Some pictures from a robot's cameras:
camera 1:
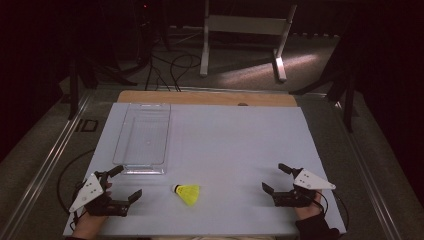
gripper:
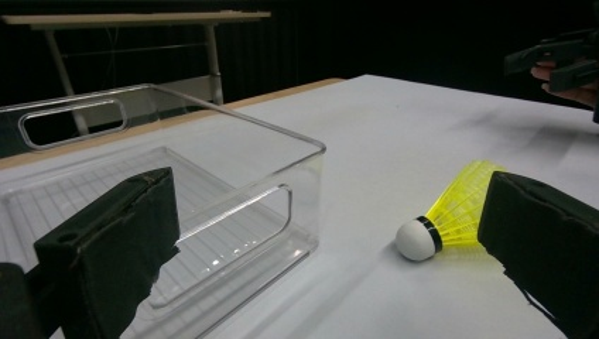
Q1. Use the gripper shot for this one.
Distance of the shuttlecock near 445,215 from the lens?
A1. Approximately 20.8 cm.

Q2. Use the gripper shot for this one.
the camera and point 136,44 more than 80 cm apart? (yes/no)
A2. Yes.

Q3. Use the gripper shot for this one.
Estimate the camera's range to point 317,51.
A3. Depth: 154.8 cm.

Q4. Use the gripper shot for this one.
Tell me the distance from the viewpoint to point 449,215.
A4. Approximately 20.7 cm.

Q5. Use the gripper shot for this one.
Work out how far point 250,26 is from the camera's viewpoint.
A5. About 151.5 cm from the camera.

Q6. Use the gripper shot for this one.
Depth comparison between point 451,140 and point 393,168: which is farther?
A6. Probably point 451,140.

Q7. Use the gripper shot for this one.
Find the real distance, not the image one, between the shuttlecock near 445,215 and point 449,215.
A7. Roughly 0.3 cm.

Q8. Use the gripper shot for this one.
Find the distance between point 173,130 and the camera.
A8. 34.2 cm, roughly.

